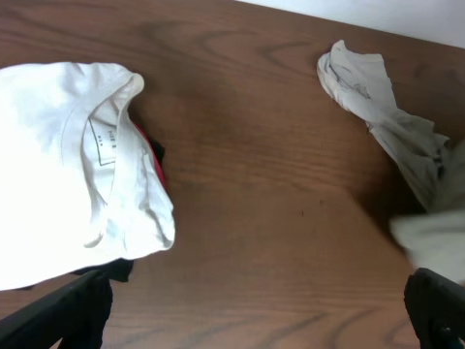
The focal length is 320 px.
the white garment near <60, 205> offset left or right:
left: 179 mm
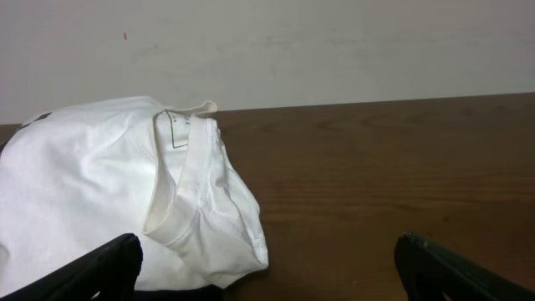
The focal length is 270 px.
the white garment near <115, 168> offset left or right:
left: 114 mm
